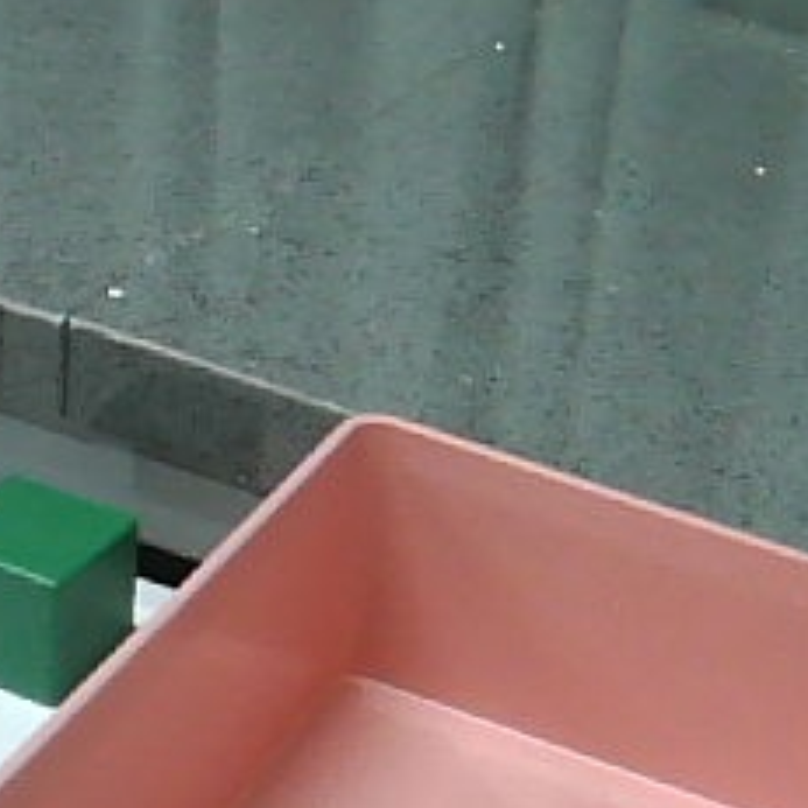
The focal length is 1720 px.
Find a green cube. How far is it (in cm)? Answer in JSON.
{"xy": [29, 571], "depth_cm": 54.5}
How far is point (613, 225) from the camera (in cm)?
76.4
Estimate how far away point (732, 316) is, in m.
0.71
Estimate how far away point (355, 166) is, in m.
0.76
